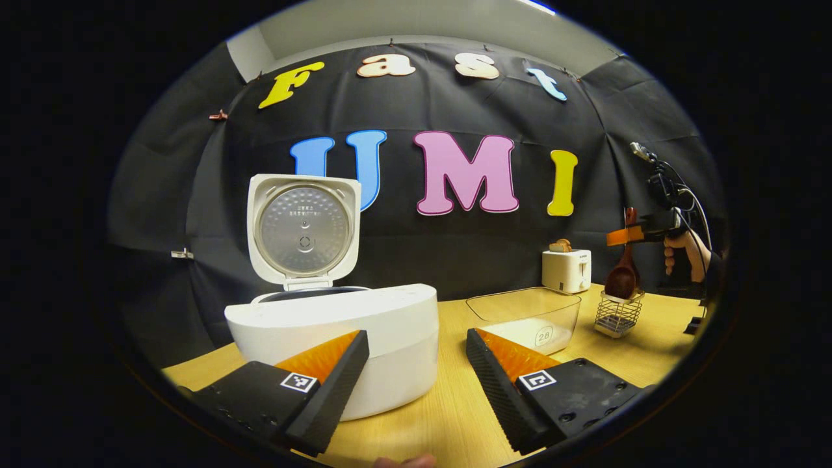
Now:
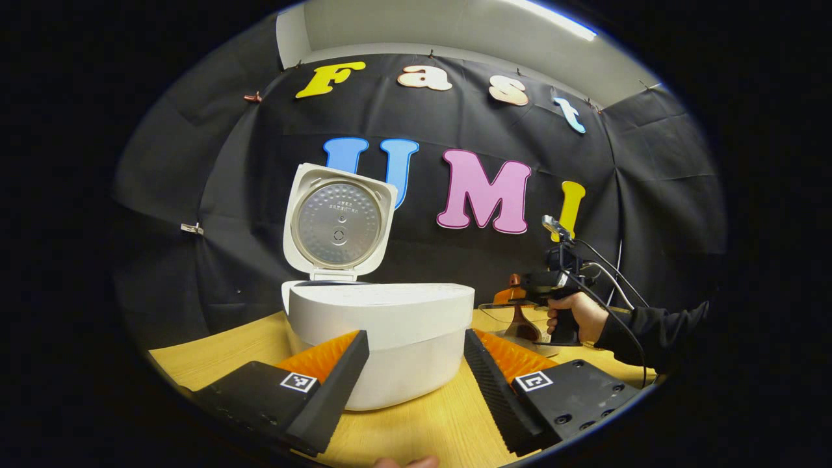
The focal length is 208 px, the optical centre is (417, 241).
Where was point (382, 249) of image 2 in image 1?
[355, 249]
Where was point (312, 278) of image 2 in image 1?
[286, 289]
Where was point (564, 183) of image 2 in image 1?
[553, 152]
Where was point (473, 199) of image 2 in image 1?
[454, 181]
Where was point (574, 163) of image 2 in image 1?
[560, 131]
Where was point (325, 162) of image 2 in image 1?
[292, 168]
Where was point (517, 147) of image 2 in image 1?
[495, 121]
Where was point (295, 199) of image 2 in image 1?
[254, 212]
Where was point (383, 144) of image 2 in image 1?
[349, 139]
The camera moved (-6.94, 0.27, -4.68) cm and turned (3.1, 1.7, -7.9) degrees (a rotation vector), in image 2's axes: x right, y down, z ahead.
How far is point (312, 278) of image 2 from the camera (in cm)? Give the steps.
Same point in image 1: (286, 289)
Lens distortion: too large to triangulate
Depth by eye ≈ 38.2 cm
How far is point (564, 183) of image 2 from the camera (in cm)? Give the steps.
Same point in image 1: (553, 152)
Lens distortion: too large to triangulate
Depth by eye ≈ 63.9 cm
